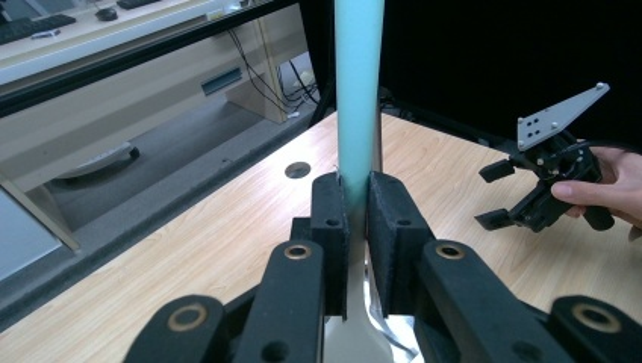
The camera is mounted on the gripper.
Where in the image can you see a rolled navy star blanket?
can't see any rolled navy star blanket
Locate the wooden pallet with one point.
not in this picture
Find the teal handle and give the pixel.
(x=356, y=99)
